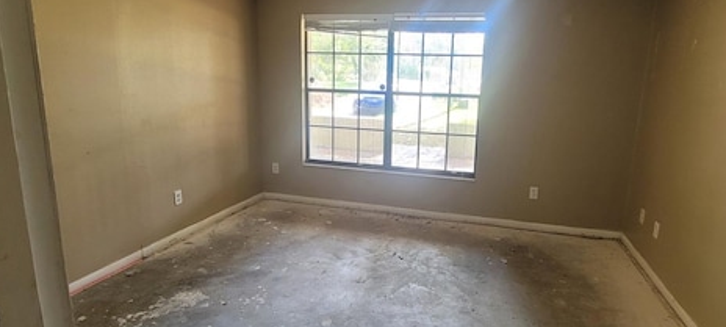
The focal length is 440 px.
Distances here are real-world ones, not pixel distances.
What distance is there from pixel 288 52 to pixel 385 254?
7.10 ft

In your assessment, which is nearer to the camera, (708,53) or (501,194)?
(708,53)

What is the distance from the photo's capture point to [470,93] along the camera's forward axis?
12.5 ft

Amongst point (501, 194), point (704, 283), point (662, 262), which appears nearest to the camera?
point (704, 283)

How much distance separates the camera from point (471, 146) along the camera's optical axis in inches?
154

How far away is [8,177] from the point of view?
1.45 feet

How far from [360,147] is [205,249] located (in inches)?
67.1

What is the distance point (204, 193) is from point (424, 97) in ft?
6.90

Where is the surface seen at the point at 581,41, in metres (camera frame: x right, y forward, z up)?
(1.74, 3.39, 0.97)

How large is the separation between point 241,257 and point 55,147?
133 cm

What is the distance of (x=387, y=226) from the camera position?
3877mm

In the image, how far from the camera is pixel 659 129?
295 cm

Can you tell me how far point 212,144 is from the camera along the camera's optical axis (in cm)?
382

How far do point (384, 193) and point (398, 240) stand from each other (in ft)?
2.43

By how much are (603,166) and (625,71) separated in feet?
2.56

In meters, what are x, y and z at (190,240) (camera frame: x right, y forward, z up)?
(-1.35, 3.50, -0.60)

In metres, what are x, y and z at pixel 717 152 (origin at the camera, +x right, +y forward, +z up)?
(1.84, 2.19, 0.06)

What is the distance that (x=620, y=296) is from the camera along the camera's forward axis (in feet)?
8.80

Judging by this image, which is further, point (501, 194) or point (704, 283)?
point (501, 194)

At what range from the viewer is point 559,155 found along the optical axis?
143 inches

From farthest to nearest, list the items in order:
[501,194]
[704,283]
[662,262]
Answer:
[501,194] → [662,262] → [704,283]

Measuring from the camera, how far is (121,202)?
9.81 ft

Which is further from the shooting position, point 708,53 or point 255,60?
point 255,60
